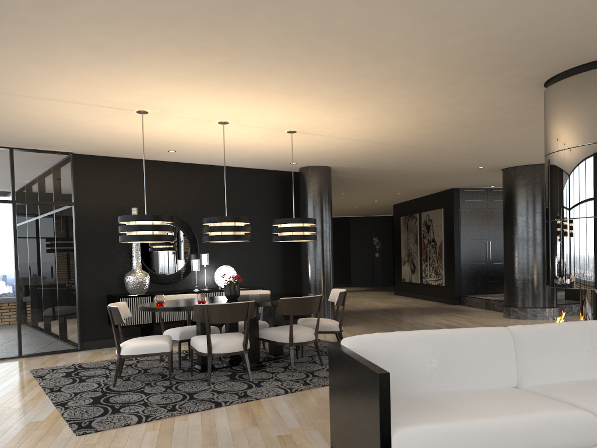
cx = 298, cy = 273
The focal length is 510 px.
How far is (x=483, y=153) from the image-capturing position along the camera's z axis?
7.91 meters

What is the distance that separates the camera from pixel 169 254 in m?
7.85

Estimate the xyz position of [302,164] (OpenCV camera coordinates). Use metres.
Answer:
(0.06, -1.78, 8.40)

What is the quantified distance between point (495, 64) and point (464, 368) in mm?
2701

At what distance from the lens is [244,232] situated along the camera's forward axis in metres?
5.94

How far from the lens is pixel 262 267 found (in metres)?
8.77

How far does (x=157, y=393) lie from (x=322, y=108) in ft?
10.6

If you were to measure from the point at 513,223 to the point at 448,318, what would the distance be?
82.2 inches

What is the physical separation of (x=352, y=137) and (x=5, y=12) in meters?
4.31

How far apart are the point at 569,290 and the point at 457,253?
2555mm

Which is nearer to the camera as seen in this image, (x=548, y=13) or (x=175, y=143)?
(x=548, y=13)

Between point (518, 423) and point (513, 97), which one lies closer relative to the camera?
point (518, 423)

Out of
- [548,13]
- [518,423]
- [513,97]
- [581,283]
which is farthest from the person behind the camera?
[513,97]

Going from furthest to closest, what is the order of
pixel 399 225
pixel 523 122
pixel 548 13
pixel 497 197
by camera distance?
pixel 399 225, pixel 497 197, pixel 523 122, pixel 548 13

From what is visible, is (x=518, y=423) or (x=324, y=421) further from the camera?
(x=324, y=421)

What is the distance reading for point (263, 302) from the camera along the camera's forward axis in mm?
5331

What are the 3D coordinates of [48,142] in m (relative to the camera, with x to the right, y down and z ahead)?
(-3.13, -1.63, 6.43)

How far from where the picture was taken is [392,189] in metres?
11.9

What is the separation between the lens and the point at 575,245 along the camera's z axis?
432 cm

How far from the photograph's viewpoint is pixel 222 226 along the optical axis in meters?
5.48

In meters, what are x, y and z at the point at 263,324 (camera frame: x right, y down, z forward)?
(-0.43, 0.62, 6.22)

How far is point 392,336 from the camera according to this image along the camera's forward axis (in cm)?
276

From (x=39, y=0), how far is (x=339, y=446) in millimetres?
3014
